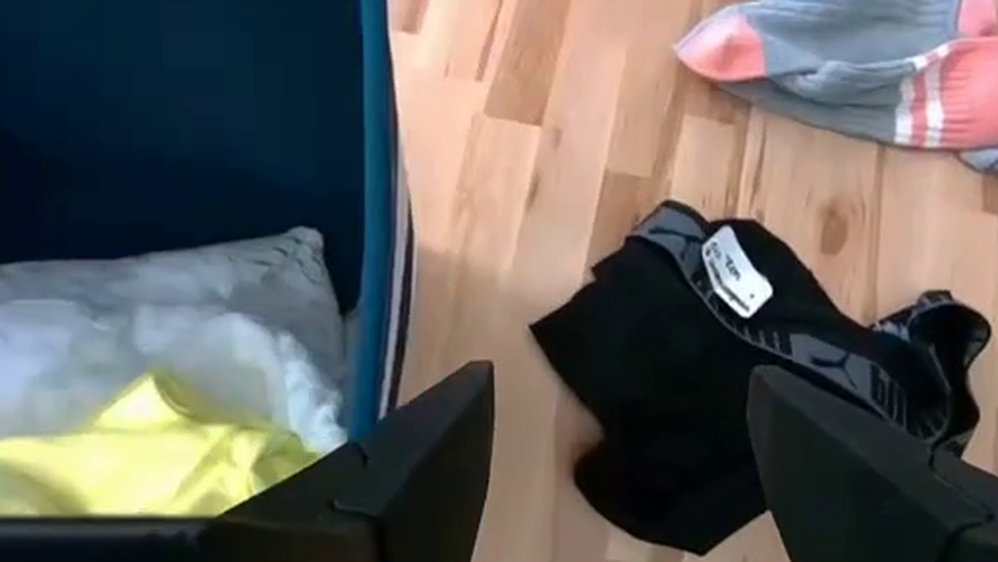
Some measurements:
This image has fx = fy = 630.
<question>left shift needed to align gripper with the black cloth @ column 651, row 348?</question>
<answer>no</answer>
<question>Advance the TCP 0.6 metres along its approach direction: would it remain short of the black cloth @ column 651, row 348?</question>
<answer>no</answer>
